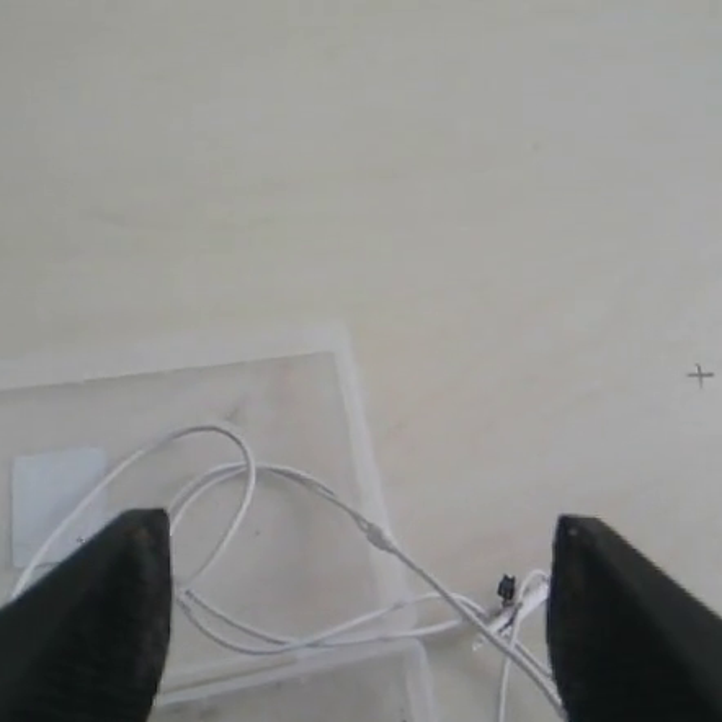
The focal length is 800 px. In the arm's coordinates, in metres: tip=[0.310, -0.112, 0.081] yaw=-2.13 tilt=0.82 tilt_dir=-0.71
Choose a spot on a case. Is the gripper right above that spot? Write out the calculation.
Case: pixel (303, 410)
Where the gripper would land: (304, 649)
Gap right in the picture ≈ -0.002 m
Gap up in the picture ≈ 0.069 m
Picture right, in the arm's axes = (cos(yaw), sin(yaw)) = (cos(-2.13), sin(-2.13)) = (-0.531, -0.848)
Picture up, in the arm's axes = (-sin(yaw), cos(yaw)) = (0.848, -0.531)
Move = gap right × picture right + gap up × picture up = -0.002 × (-0.531, -0.848) + 0.069 × (0.848, -0.531) = (0.060, -0.035) m
Target = tip + move = (0.310, -0.112) + (0.060, -0.035) = (0.370, -0.147) m
Distance to move = √(0.060² + (-0.035)²) = 0.069 m
Lined up (within 0.02 m)? 0.069 ≥ 0.02, so no
